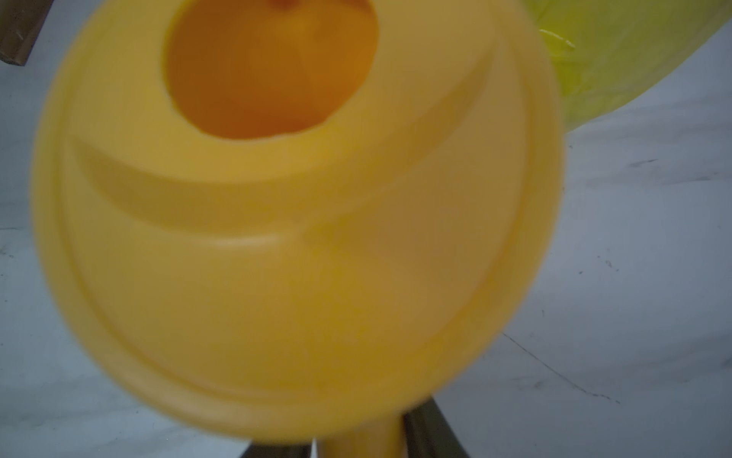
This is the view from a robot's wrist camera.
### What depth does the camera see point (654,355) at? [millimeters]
It's about 139 mm away.

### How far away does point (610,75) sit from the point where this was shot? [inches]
That's 4.3 in.

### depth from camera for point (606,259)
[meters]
I'd estimate 0.150 m.

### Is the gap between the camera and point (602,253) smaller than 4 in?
no

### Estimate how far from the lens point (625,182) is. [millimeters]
The depth is 157 mm.

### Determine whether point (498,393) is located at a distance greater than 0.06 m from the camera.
yes

